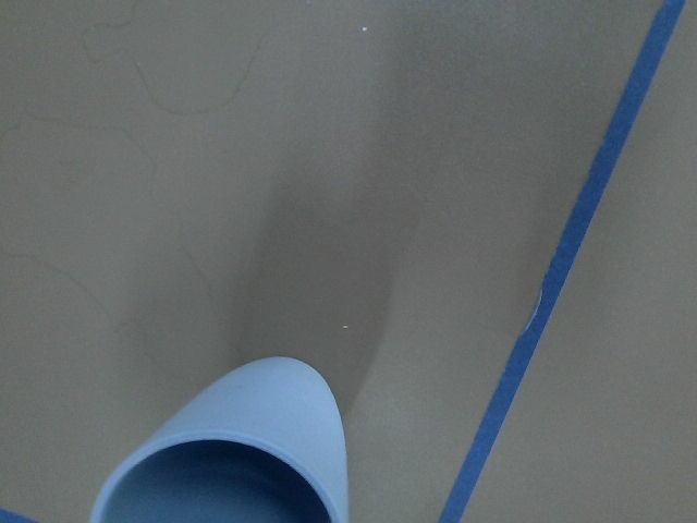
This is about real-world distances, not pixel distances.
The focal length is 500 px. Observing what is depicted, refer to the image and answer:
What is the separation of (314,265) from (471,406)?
106 millimetres

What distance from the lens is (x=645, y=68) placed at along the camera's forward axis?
227 mm

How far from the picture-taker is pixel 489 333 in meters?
0.246

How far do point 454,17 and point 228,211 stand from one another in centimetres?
13.8

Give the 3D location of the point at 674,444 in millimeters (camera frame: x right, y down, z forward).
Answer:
(163, 92, 250)

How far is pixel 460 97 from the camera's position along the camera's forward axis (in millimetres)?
232

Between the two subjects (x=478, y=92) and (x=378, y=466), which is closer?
(x=478, y=92)

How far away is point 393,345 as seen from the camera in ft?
0.817

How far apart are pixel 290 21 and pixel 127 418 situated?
213 millimetres

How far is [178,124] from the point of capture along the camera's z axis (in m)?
0.239

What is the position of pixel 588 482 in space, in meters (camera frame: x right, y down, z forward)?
(0.122, 0.113, 0.254)

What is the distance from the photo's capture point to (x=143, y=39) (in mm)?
235

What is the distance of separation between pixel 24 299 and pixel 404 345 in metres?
0.193

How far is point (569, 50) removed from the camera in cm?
22.7

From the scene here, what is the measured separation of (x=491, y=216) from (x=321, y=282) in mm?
87

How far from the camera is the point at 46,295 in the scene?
0.253 metres

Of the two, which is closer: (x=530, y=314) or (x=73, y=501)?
(x=530, y=314)

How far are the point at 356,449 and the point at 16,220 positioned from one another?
205 mm

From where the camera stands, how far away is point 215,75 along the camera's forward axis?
0.235 m

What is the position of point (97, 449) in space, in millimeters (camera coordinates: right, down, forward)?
(-132, 100, 263)

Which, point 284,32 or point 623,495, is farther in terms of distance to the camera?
point 623,495
